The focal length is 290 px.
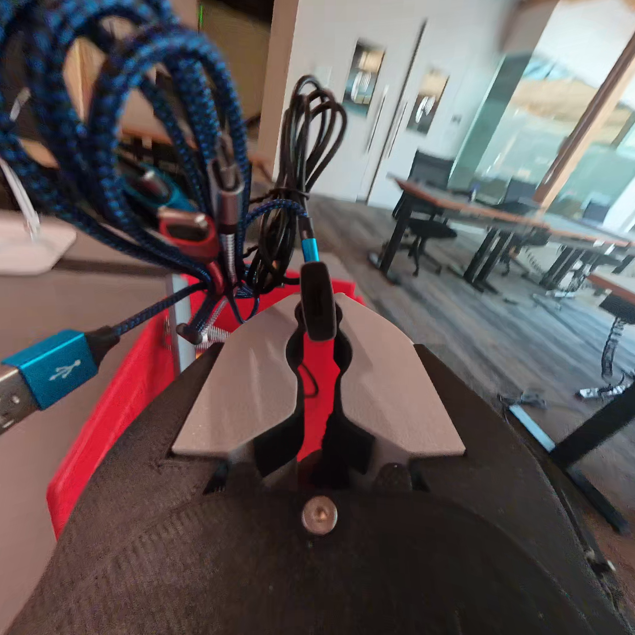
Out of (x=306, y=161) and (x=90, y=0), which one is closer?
(x=90, y=0)

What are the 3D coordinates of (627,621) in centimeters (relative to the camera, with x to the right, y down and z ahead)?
(92.3, 90.6, 87.3)

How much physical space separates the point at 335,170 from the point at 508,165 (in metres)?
2.81

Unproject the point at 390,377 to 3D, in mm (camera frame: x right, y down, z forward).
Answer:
(21, 17, 83)

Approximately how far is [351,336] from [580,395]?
92.85 inches

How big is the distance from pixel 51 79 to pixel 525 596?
112 millimetres

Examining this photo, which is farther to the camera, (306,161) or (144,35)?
(306,161)

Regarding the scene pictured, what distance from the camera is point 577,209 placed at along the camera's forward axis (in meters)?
4.39

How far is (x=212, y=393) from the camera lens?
0.08 m

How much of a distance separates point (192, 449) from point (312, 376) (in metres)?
0.32

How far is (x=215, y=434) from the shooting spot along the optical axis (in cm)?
6.8

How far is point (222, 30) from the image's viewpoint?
482.7 cm

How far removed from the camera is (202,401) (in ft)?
0.25

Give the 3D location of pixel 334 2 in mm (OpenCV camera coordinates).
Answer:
(206, -3768, 3455)

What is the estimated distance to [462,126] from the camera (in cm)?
474.6

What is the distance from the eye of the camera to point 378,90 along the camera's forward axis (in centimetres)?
411.4

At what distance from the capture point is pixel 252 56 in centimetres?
495.5

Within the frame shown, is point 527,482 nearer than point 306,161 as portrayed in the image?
Yes

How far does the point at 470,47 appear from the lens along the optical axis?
4098 mm

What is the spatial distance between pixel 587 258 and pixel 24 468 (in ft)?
15.18

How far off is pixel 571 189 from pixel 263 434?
20.204 ft
